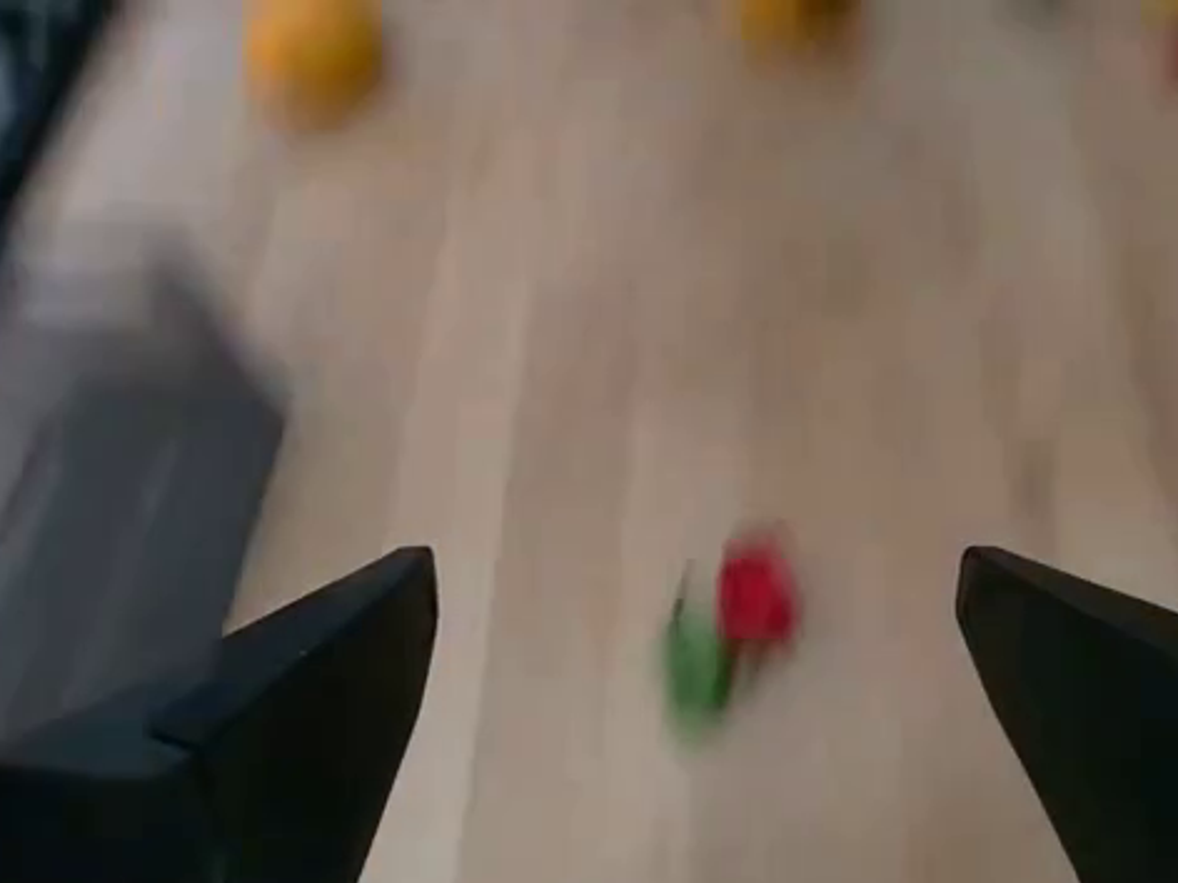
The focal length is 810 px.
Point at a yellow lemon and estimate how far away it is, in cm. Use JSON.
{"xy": [340, 61], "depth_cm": 41.2}
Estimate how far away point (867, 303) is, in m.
0.328
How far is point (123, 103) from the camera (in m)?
0.474
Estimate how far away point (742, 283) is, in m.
0.342
